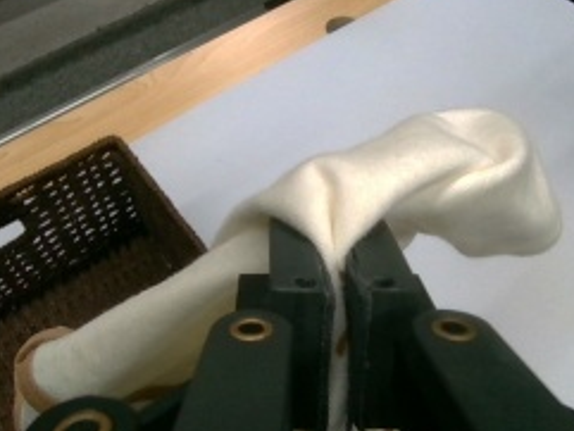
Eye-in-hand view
Query: I'd like to know the distance between the cloth at pixel (432, 175) and point (277, 103).
(a) 30 cm (b) 45 cm (c) 20 cm
Result: b
Query: From where this photo was taken, how far away is point (265, 41)?
(a) 63 cm (b) 112 cm
Result: a
Query: How much distance separates the camera from point (296, 217)?
(a) 5 cm (b) 10 cm
Result: b
Query: in the picture how much farther away point (251, 1) is than point (384, 384)
(a) 156 cm (b) 261 cm (c) 435 cm
Result: a
Query: How far does the camera sit from the cloth at pixel (432, 175)?
(a) 11 cm (b) 18 cm
Result: a
Query: How far does point (277, 103) lie from the point of view of this shot?
(a) 94 cm (b) 55 cm
Result: b
Query: Which sits further from the lens, point (403, 336) or point (113, 20)?
(a) point (403, 336) (b) point (113, 20)
Result: b
